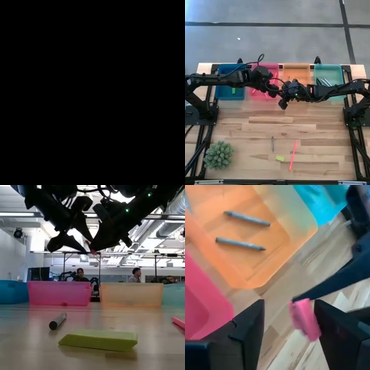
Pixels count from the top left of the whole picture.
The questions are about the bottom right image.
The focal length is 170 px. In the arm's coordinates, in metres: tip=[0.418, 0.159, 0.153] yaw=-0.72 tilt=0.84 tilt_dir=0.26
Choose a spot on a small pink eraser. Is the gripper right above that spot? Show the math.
Small pink eraser: pixel (304, 319)
Where the gripper would land: (292, 308)
Offset right in the image ≈ 0.000 m
Offset up in the image ≈ -0.008 m
Image right, in the arm's axes = (cos(yaw), sin(yaw)) = (cos(-0.72), sin(-0.72)) = (0.752, -0.659)
Image up, in the arm's axes = (-sin(yaw), cos(yaw)) = (0.659, 0.752)
Move = offset right × image right + offset up × image up = 0.000 × (0.752, -0.659) + (-0.008) × (0.659, 0.752) = (-0.005, -0.006) m
New position = tip + move = (0.418, 0.159) + (-0.005, -0.006) = (0.413, 0.153) m
Length of the move = √((-0.005)² + (-0.006)²) = 0.008 m
Lined up (within 0.02 m)? 0.008 < 0.02, so yes
